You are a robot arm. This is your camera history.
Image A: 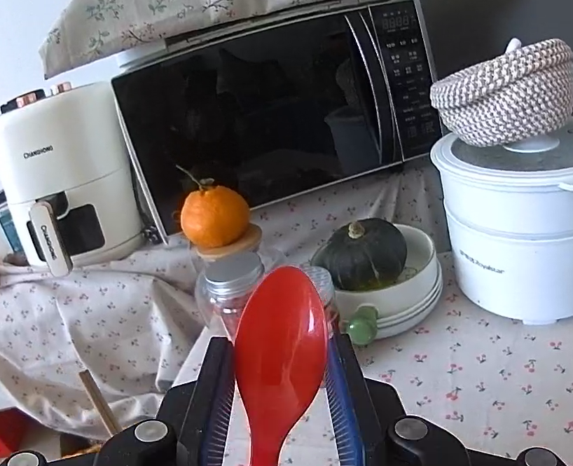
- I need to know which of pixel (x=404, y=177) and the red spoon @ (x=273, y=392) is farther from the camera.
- Pixel (x=404, y=177) is more distant.
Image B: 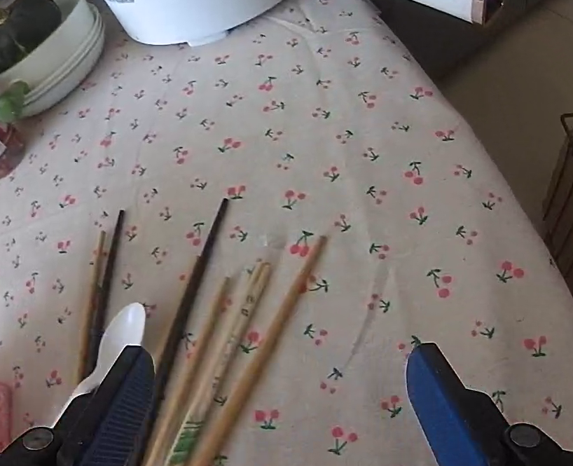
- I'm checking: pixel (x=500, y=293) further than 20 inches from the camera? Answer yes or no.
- No
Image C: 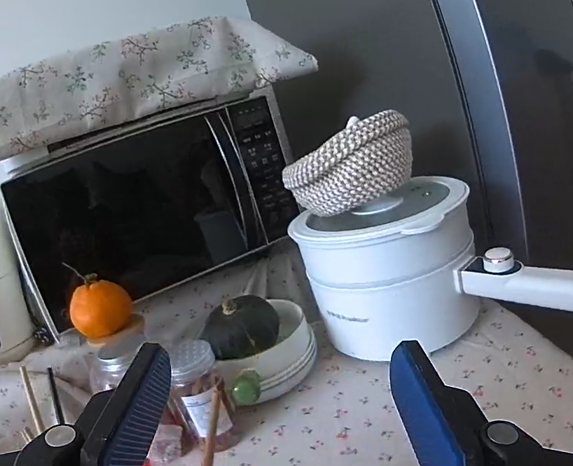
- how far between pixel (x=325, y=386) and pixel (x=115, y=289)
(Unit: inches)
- The distance is about 11.4 inches.
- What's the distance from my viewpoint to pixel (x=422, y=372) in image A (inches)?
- 16.4 inches from the camera.
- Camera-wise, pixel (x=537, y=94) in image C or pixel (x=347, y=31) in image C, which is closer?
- Pixel (x=537, y=94) in image C is nearer.
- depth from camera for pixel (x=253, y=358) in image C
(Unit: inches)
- Depth: 18.6 inches.
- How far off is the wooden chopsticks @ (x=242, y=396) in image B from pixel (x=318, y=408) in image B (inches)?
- roughly 1.7 inches
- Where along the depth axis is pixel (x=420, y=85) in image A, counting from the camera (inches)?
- Roughly 23.4 inches from the viewpoint.
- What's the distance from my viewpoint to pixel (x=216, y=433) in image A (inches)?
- Roughly 3.3 inches.
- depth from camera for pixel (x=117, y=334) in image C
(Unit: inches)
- I'd say 19.9 inches.
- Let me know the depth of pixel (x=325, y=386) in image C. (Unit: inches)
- That's 19.9 inches.
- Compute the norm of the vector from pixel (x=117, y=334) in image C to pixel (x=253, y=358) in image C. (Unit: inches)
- That's roughly 7.1 inches.
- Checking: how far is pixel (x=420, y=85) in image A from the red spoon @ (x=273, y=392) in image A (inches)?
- Just about 23.0 inches.
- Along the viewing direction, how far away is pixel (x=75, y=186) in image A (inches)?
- Somewhere near 24.0 inches.
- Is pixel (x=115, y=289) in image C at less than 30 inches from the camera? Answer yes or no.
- Yes
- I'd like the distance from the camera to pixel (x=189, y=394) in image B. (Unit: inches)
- 9.2 inches.
